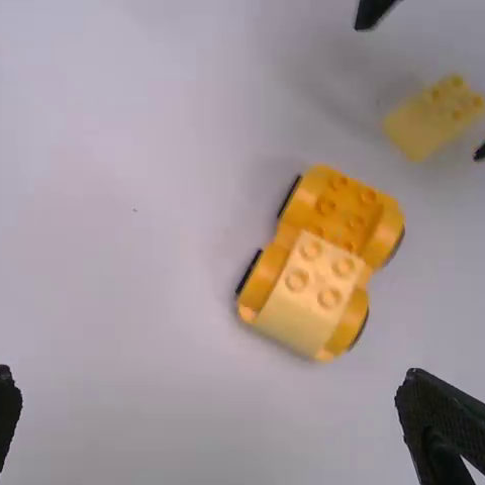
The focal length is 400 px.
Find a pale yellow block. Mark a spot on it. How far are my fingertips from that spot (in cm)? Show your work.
Where the fingertips would meet: at (206, 389), depth ~ 9.5 cm
Pale yellow block: at (437, 115), depth ~ 21.7 cm
Forward = object depth - fingertip depth = 21.7 - 9.5 = 12.2 cm
Right of the fingertips ~ 12.8 cm
Down from the fingertips ~ -10.7 cm
Total distance = sqrt(forward**2 + right**2 + down**2) = sqrt(12.2**2 + 12.8**2 + (-10.7)**2) = 20.7 cm
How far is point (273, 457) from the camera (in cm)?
18.8
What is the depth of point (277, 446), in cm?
19.0
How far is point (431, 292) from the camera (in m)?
0.212
